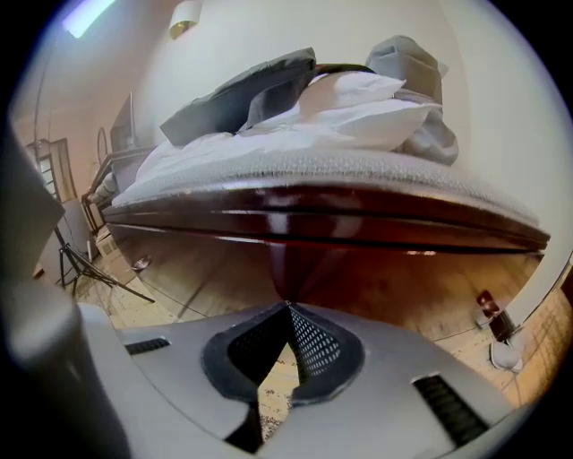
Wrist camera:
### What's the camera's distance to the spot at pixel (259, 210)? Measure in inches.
It's 3.2 in away.

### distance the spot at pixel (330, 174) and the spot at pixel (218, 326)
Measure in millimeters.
Roughly 105 mm in a straight line.

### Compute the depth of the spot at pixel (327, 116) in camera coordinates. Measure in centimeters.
Approximately 13.1 cm.

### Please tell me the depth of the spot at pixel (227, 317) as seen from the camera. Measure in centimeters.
Maybe 7.4 cm.

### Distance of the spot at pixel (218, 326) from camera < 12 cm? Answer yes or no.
Yes.

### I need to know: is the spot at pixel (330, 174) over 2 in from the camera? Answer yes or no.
Yes.

